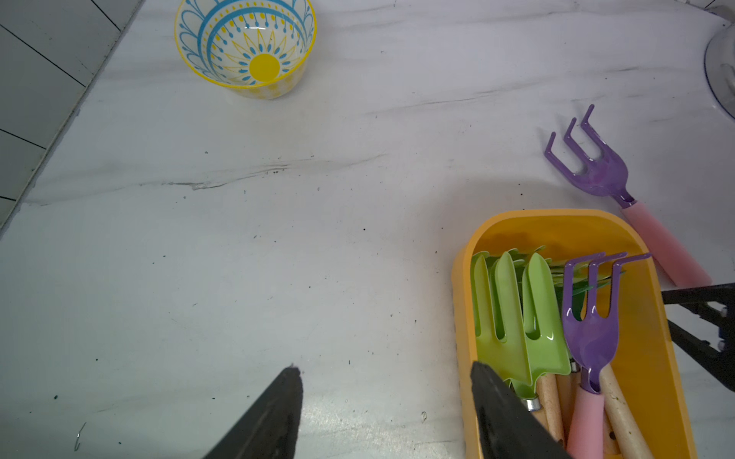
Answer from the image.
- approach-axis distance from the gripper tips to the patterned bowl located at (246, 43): 28 cm
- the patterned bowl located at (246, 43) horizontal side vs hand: left
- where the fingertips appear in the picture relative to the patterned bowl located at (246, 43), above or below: below
